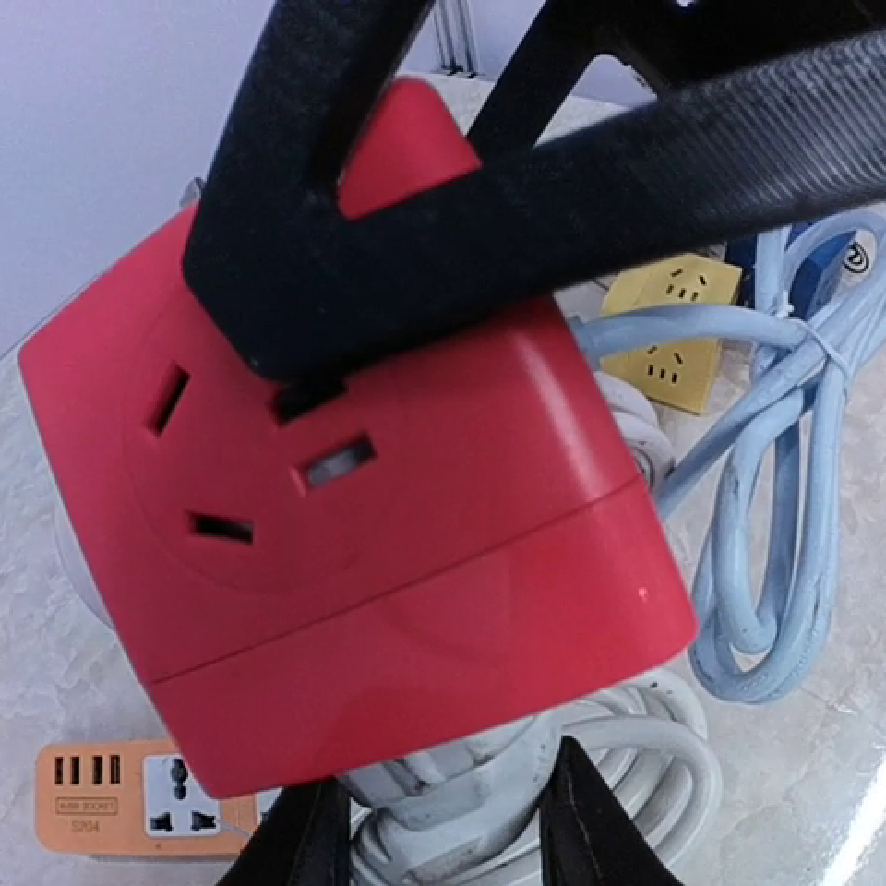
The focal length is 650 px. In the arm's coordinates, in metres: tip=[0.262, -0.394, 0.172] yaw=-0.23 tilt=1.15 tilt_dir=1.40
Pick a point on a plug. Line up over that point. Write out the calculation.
Plug: at (338, 558)
Where the gripper would land: (440, 767)
Gap right in the picture ≈ -0.001 m
Gap up in the picture ≈ 0.009 m
Picture right, in the arm's axes = (cos(yaw), sin(yaw)) = (cos(-0.23), sin(-0.23)) = (0.974, -0.228)
Picture up, in the arm's axes = (-sin(yaw), cos(yaw)) = (0.228, 0.974)
Move = gap right × picture right + gap up × picture up = -0.001 × (0.974, -0.228) + 0.009 × (0.228, 0.974) = (0.001, 0.009) m
Target = tip + move = (0.262, -0.394) + (0.001, 0.009) = (0.263, -0.385) m
Length of the move = √(0.001² + 0.009²) = 0.009 m
Lined up already (within 0.02 m)? 0.009 < 0.02, so yes
